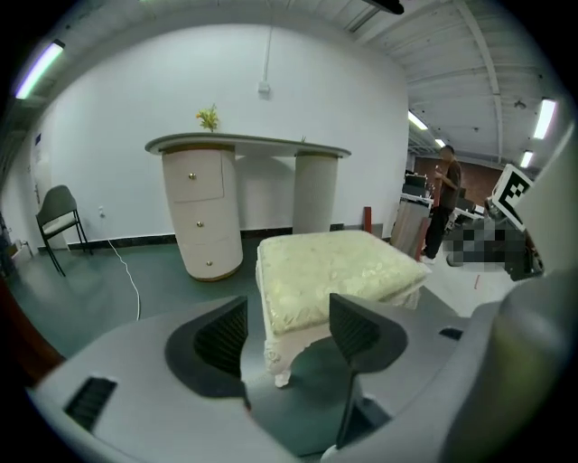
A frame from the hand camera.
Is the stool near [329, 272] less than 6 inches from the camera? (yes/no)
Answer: No.
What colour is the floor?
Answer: Dark grey-green
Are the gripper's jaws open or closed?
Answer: Open
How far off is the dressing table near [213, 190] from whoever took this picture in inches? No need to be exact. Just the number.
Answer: 22
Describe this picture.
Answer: A gripper faces a cushioned stool in a large room, with a curved white dressing table against the wall, a chair to the left and a person standing on the right.
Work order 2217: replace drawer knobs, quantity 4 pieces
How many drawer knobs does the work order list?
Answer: The work order lists 4 pieces.
